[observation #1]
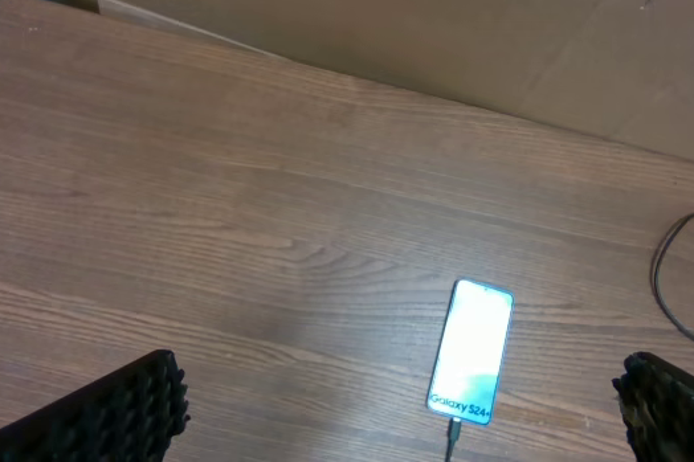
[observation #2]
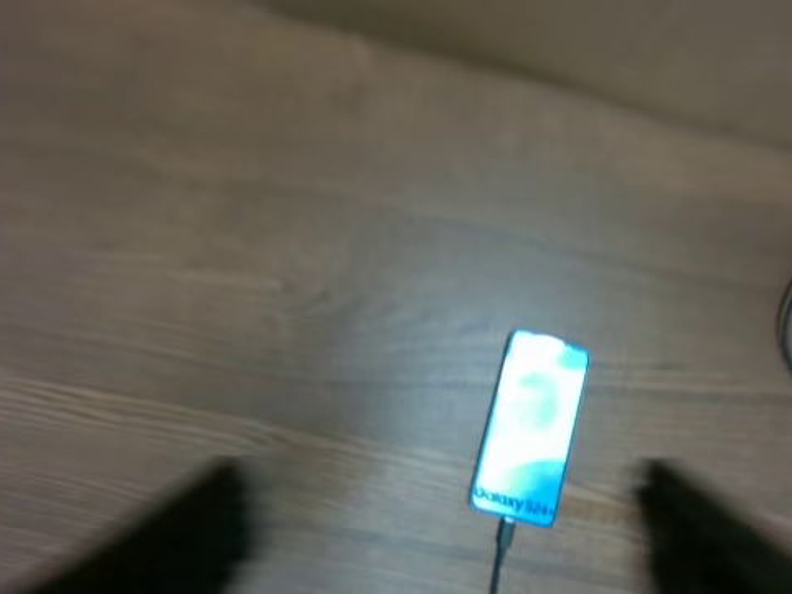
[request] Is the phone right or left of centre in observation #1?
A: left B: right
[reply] B
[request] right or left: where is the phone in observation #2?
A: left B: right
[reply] B
